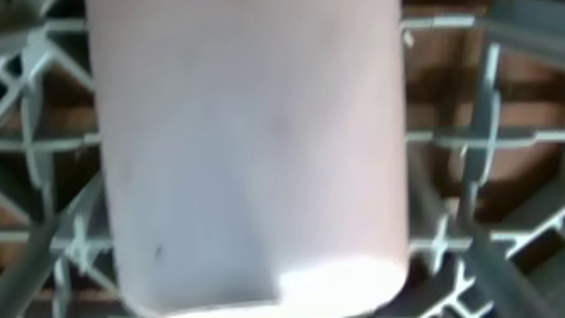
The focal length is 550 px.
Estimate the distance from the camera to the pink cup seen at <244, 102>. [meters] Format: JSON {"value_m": 0.093}
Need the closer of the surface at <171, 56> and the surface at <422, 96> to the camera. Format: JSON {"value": "surface at <171, 56>"}
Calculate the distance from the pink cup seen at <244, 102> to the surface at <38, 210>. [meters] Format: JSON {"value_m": 0.134}
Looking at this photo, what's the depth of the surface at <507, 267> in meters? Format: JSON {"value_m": 0.176}
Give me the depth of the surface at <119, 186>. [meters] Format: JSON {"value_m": 0.102}
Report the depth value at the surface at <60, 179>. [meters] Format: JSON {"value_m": 0.194}
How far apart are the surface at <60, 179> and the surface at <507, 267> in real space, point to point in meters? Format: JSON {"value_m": 0.154}
